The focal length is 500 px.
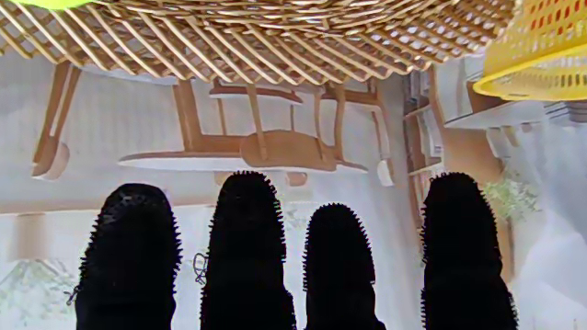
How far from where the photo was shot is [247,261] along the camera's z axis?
0.111m

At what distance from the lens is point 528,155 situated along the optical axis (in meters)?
1.142

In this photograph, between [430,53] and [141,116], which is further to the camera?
[141,116]

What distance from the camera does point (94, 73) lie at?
65.7 cm

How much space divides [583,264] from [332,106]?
0.752 m

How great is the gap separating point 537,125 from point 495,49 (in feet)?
3.066

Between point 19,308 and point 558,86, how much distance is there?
59.0 cm

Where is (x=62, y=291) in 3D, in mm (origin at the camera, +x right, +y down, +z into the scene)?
(-247, 137, 586)

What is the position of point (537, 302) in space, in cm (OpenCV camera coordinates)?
(54.2, 30.6, 105.8)

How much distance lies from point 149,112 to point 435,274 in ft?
1.989

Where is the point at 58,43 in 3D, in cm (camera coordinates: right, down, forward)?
(-13.6, -7.2, 31.5)

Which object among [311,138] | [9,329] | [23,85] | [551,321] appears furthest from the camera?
[551,321]

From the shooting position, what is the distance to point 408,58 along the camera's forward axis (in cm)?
33.7

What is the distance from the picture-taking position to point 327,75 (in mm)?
363

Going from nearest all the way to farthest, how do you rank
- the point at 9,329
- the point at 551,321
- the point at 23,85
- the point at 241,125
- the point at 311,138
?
the point at 9,329
the point at 23,85
the point at 241,125
the point at 311,138
the point at 551,321

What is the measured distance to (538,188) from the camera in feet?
3.702

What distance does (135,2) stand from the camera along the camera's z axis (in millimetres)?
324

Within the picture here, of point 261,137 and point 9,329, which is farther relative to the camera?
point 261,137

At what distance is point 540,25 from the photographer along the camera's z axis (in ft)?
1.104

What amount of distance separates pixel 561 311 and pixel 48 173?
3.425ft

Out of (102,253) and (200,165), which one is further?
(200,165)

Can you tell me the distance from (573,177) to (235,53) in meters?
1.116

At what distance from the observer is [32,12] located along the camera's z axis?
0.302 meters
